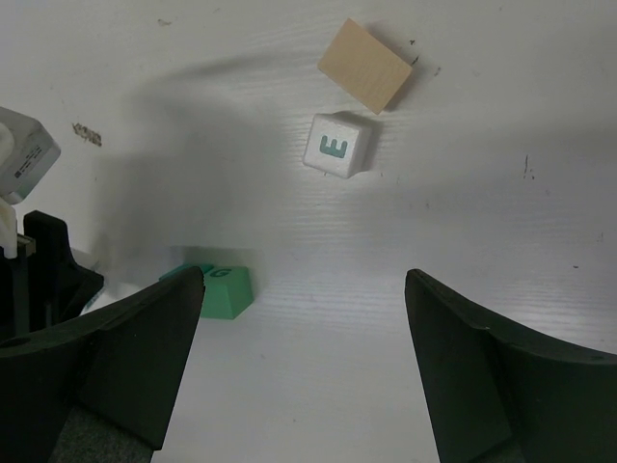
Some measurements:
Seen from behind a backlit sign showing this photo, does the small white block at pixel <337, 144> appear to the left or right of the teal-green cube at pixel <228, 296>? left
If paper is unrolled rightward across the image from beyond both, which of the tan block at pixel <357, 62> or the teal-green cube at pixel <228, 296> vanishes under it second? the tan block
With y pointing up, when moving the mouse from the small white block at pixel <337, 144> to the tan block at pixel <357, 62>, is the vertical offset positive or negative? positive
